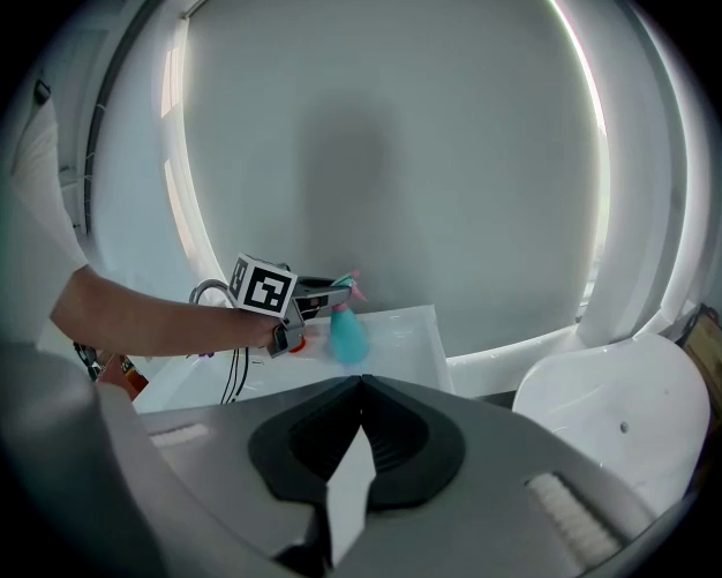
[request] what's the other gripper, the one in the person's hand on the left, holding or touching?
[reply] a teal spray bottle
[request] Estimate depth: the point at (433, 242).
[reply] 50.5 cm
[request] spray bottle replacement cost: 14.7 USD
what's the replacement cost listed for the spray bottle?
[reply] The listed replacement cost is 14.7 USD.
[request] Is the point at (228, 257) further away from the camera than the point at (283, 347)? (yes/no)
[reply] yes
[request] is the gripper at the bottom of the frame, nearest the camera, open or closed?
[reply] closed, or nearly so
[request] What distance is the bottle at (347, 335) from the camera at?
[reply] 36.2 cm
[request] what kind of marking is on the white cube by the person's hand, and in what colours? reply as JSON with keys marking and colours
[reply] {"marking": "square fiducial tag", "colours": ["black", "white"]}
